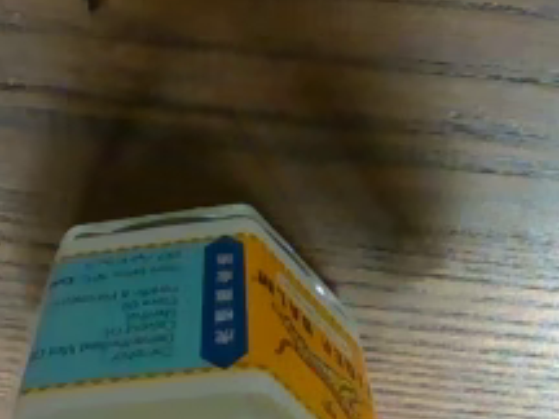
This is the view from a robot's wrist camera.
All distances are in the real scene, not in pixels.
How far do you reckon point x=94, y=37 is from point x=81, y=203?
2.2 centimeters
Give the depth of point x=205, y=32 relative to the camera.
9.2 centimeters
Give the depth of point x=60, y=21 relative to the camera.
9.0 centimeters
